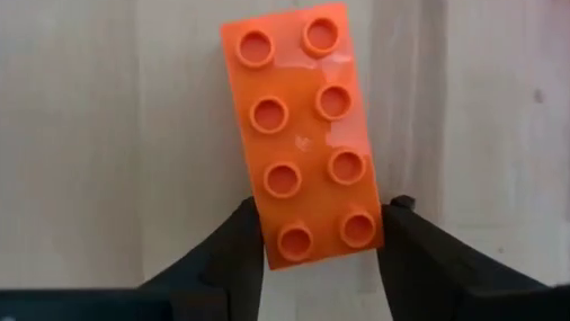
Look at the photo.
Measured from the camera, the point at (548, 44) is 4.7 in away.
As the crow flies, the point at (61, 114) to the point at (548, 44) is 6.1 in.
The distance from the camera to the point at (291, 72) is 3.5 in.
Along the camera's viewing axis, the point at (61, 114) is 4.2 in out.
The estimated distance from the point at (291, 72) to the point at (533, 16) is 3.5 in.
